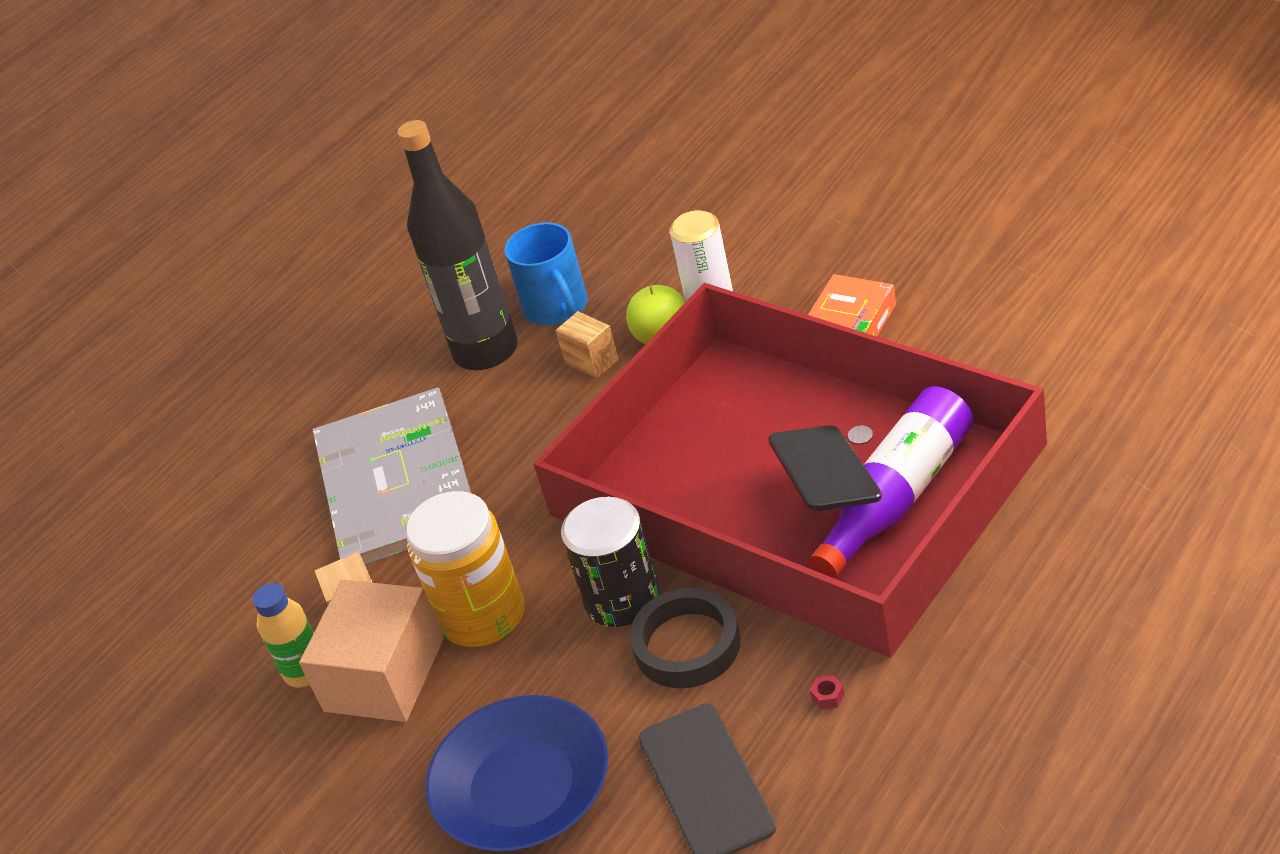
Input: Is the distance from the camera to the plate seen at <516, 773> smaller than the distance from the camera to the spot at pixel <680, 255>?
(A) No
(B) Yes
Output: B
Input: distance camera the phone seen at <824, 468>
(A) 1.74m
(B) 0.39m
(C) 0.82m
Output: A
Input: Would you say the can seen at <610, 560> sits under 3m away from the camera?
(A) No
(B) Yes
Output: B
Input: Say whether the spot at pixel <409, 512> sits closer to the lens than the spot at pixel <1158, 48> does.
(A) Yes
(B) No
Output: A
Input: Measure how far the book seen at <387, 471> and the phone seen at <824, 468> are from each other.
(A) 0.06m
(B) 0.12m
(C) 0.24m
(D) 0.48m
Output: D
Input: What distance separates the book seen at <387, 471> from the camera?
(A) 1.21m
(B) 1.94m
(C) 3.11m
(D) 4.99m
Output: B
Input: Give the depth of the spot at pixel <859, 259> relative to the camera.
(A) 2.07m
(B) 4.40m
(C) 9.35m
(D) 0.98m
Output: A
